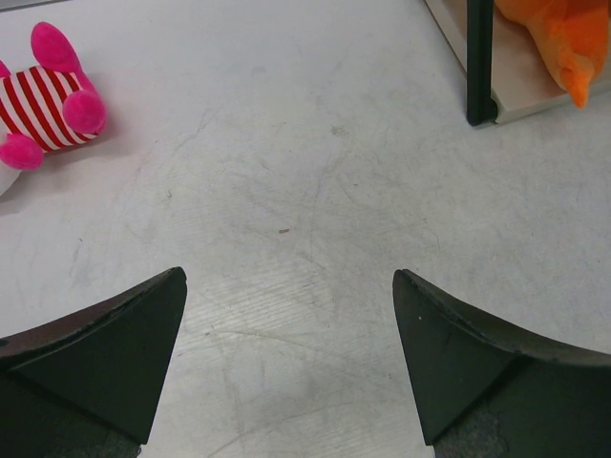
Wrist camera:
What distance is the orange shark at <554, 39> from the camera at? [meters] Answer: 0.377
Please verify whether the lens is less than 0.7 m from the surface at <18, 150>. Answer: Yes.
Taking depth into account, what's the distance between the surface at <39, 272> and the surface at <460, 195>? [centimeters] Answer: 43.1
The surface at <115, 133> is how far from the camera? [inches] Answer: 15.8
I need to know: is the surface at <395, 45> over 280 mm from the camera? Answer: Yes.
